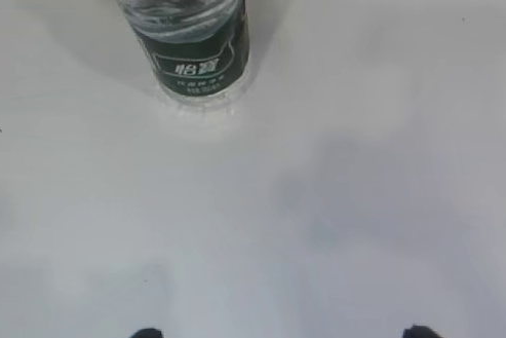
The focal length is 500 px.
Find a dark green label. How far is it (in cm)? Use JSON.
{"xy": [194, 69], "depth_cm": 26.6}
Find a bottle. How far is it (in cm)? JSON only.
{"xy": [194, 40], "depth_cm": 24.4}
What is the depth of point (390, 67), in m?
0.33
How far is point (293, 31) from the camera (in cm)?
33.3
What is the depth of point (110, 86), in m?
0.33
